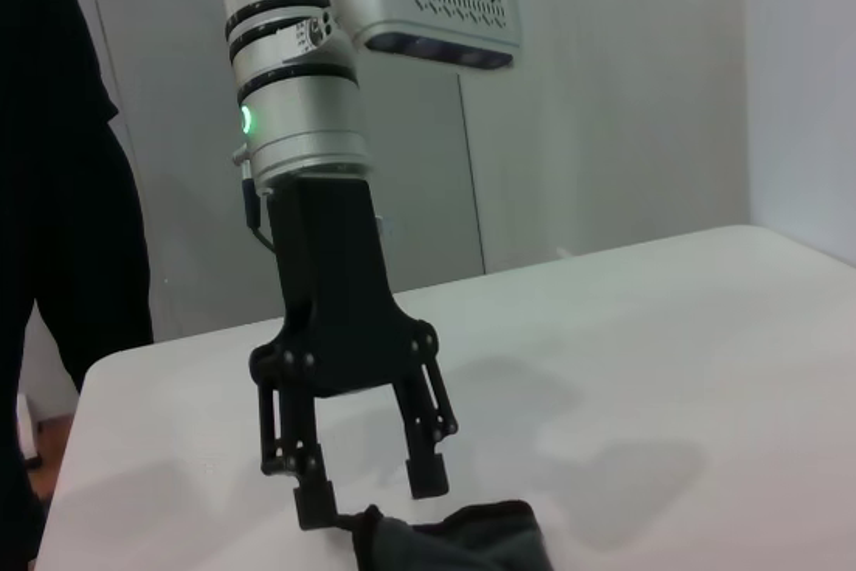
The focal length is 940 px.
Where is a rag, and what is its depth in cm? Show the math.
Location: (450, 542)
Edge pixels: (354, 535), (541, 535)
Apparent size = 541 − 354 = 187 px
Physical size ≈ 8.8 cm
Distance from the camera = focal length × physical size / apparent size = 940 × 8.8 / 187 = 44.2 cm
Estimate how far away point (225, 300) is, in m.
2.134
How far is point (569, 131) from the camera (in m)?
1.598
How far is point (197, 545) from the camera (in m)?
0.494
